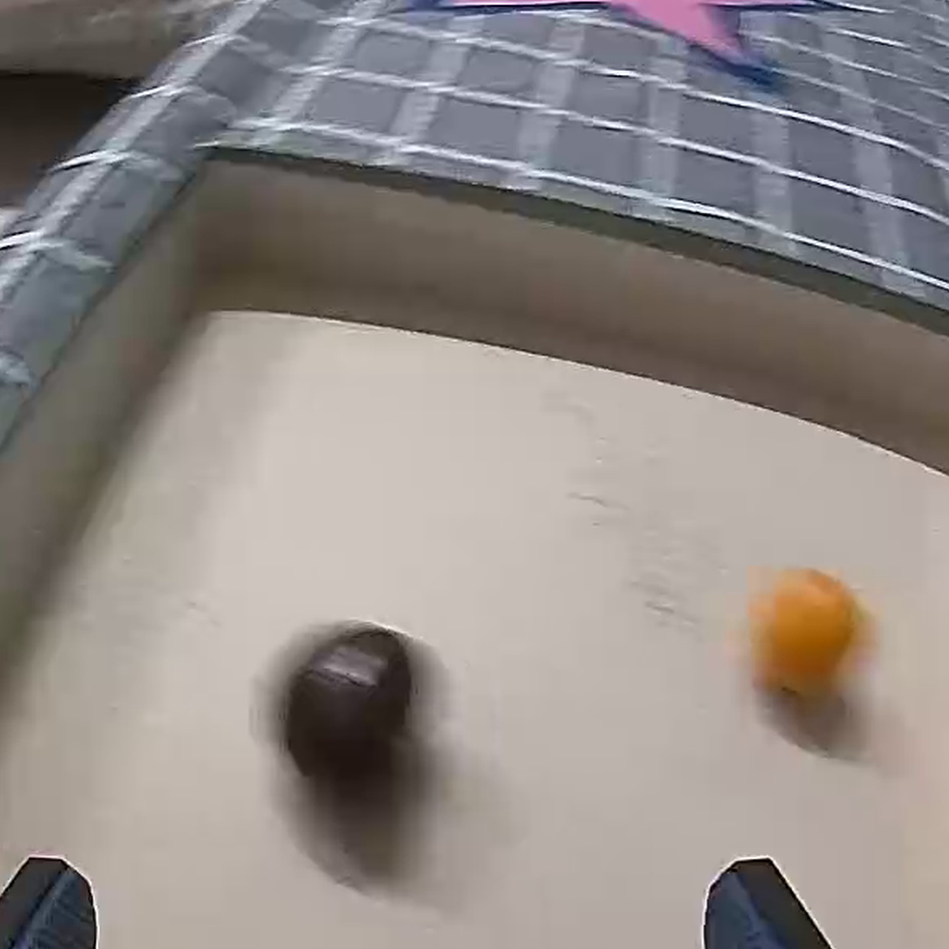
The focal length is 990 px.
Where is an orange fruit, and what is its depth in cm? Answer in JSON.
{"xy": [810, 624], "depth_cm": 16.6}
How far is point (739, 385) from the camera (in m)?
0.22
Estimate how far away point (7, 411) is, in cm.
16.4
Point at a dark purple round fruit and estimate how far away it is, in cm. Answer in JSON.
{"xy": [348, 690], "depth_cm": 14.9}
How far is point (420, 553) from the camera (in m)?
0.19
